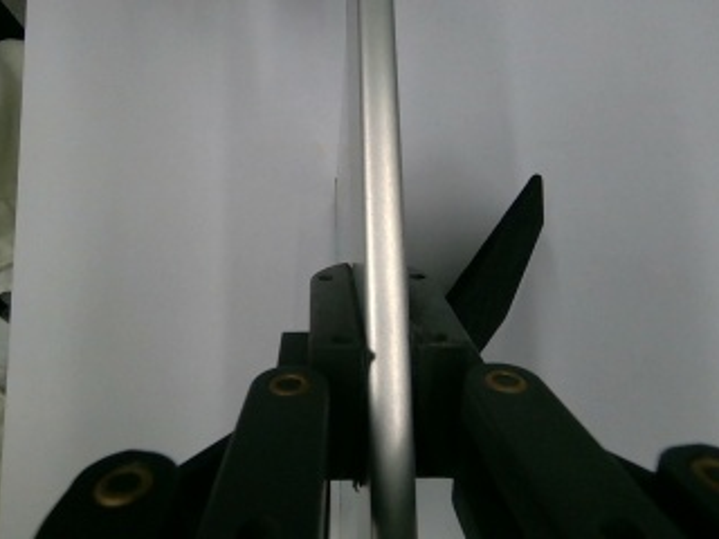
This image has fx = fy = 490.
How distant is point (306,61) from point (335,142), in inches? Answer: 1.8 inches
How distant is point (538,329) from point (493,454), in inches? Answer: 7.0 inches
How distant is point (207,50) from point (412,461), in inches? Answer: 9.7 inches
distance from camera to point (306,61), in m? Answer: 0.249 meters
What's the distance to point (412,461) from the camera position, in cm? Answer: 7.3 centimeters
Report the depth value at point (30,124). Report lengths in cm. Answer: 25.5 centimeters
